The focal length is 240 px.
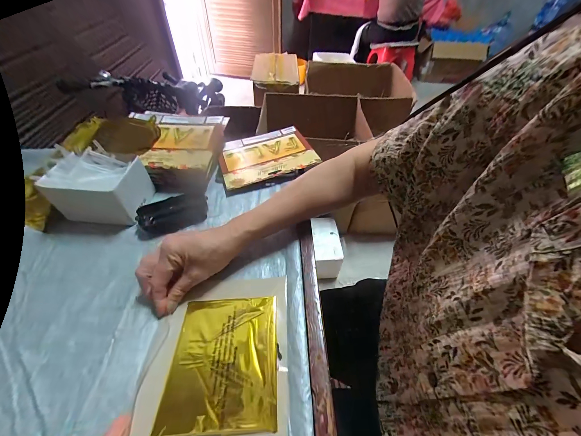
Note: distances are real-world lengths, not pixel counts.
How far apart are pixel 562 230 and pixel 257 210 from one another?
0.291m

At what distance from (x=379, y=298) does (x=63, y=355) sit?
0.509m

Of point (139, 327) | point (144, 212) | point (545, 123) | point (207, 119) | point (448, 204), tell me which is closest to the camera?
point (545, 123)

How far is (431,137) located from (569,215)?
5.47 inches

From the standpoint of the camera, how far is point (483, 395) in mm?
180

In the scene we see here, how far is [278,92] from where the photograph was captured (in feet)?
3.932

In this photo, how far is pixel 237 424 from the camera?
24.6 cm

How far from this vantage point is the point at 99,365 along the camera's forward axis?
0.923ft

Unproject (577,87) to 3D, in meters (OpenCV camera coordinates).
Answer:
(0.188, -0.085, 0.160)

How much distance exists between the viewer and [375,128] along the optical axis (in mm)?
1301

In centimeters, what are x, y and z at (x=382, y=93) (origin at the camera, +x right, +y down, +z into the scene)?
(69.2, -94.3, 184.9)

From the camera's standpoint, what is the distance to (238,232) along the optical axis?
0.329m

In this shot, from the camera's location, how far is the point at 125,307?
329mm

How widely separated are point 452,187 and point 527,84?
0.334 feet

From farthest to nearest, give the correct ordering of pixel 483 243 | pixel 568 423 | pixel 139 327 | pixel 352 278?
pixel 352 278 → pixel 139 327 → pixel 483 243 → pixel 568 423

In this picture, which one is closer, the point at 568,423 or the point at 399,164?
the point at 568,423

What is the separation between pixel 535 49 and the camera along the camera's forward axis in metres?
0.192

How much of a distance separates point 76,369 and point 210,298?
0.159 meters

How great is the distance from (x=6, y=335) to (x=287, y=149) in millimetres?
504

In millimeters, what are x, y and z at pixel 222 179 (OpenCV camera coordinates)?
(-136, -77, 487)

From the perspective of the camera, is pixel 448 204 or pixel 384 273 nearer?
pixel 448 204

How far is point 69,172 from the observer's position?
15.03 inches
